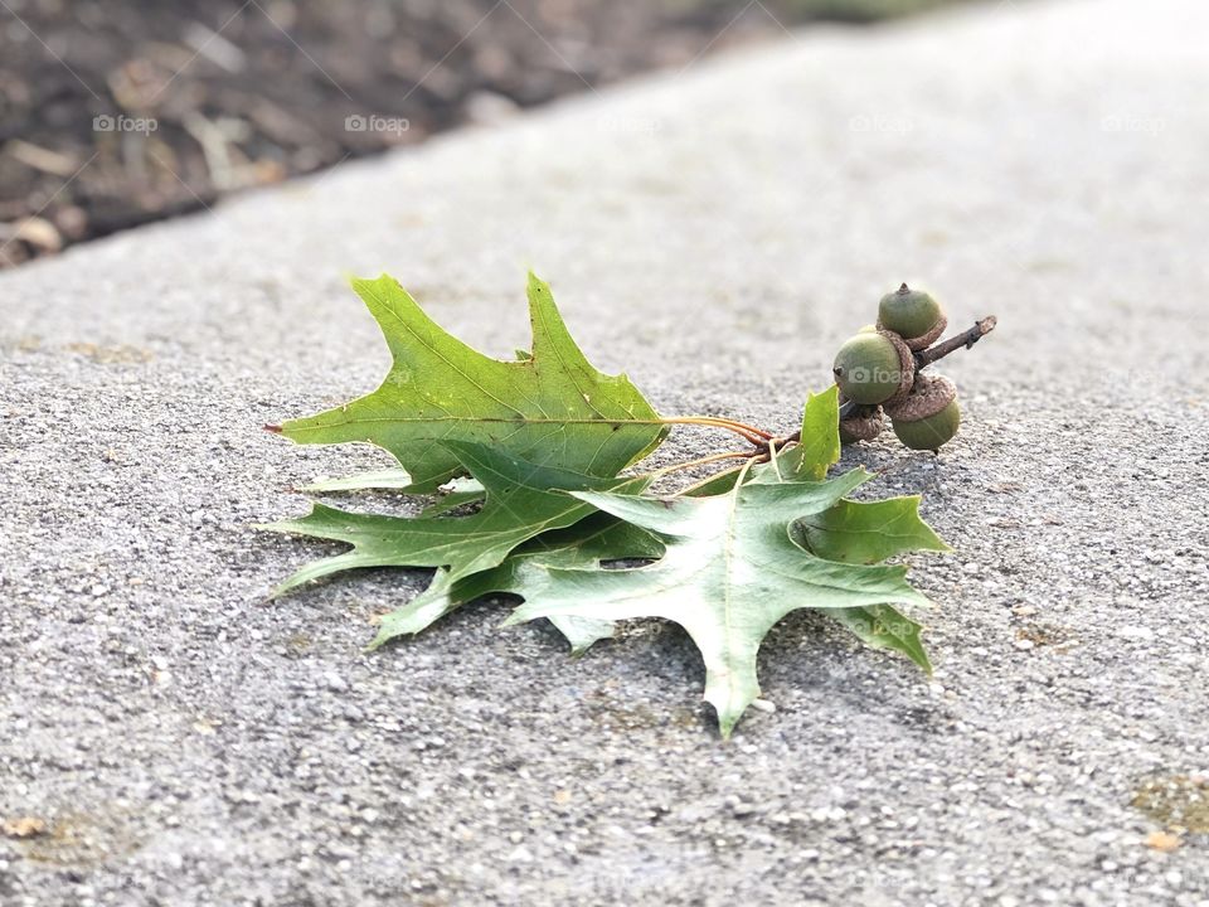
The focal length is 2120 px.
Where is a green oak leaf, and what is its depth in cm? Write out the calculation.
Position in the image: (726, 577)
Edge pixels: (514, 611), (899, 566)
Size in pixels = sqrt((899 - 514)^2 + (611 - 566)^2) = 388 px
True size ≈ 6.2 cm
Depth = focal length * true size / size in pixels = 2120 * 6.2 / 388 = 33.9 cm
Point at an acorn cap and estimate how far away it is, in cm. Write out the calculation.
Position in the image: (923, 399)
Edge pixels: (891, 417), (952, 383)
Size in pixels = sqrt((952 - 891)^2 + (417 - 383)^2) = 70 px
True size ≈ 1.3 cm
Depth = focal length * true size / size in pixels = 2120 * 1.3 / 70 = 39.4 cm
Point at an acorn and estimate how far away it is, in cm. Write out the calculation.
Position in the image: (927, 413)
Edge pixels: (907, 446), (947, 378)
Size in pixels = sqrt((947 - 907)^2 + (446 - 378)^2) = 79 px
True size ≈ 1.4 cm
Depth = focal length * true size / size in pixels = 2120 * 1.4 / 79 = 37.6 cm
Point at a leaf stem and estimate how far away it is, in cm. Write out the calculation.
Position in the image: (723, 423)
Edge pixels: (661, 418), (775, 436)
Size in pixels = sqrt((775 - 661)^2 + (436 - 418)^2) = 115 px
True size ≈ 2.0 cm
Depth = focal length * true size / size in pixels = 2120 * 2.0 / 115 = 36.9 cm
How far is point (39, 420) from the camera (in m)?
0.401
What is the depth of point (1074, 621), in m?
0.352
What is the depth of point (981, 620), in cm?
35.2
